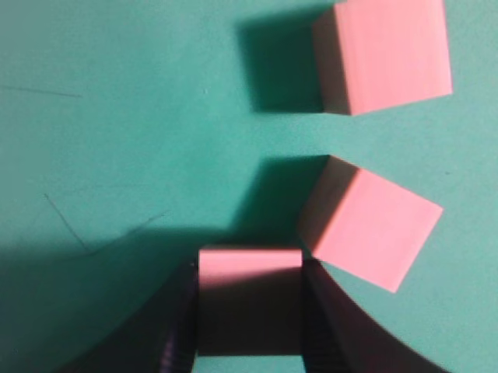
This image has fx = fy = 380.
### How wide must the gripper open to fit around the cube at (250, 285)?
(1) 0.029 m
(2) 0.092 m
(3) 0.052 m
1

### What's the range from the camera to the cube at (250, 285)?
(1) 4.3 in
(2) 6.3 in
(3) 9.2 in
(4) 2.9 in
1

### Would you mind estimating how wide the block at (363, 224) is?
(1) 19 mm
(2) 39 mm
2

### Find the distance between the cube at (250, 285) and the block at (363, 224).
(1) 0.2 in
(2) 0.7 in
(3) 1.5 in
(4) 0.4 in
3

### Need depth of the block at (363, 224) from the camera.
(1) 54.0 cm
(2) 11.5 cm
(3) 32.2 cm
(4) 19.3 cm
2

